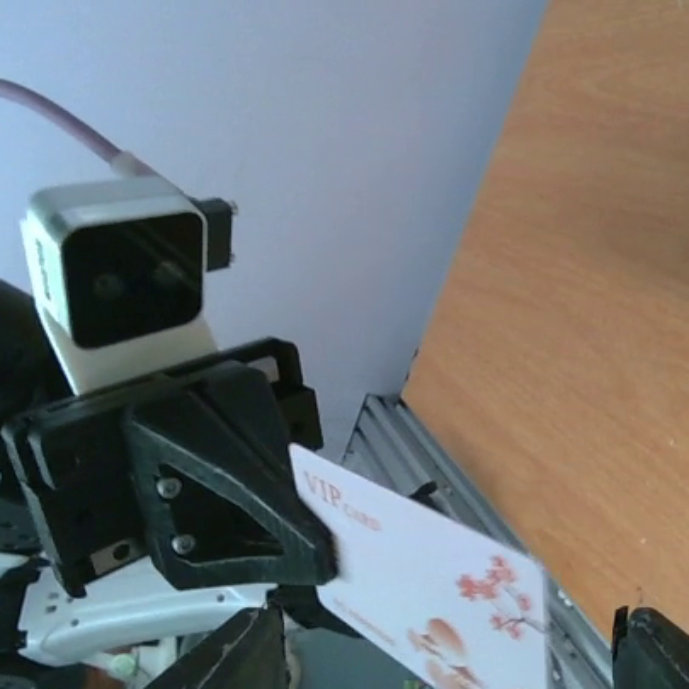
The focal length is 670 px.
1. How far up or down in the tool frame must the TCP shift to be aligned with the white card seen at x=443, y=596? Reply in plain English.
It's 3.0 cm down.
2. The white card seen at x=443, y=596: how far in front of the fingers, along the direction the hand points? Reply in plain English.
About 4.3 cm along the axis.
